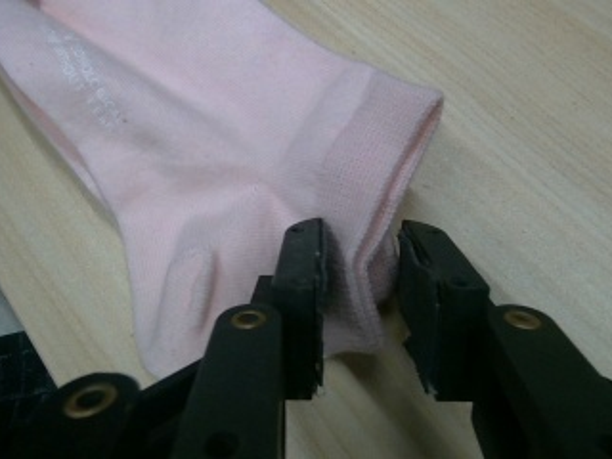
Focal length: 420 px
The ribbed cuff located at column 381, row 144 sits 3 inches from the camera.
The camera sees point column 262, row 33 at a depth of 5 inches.
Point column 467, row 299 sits 3 inches from the camera.
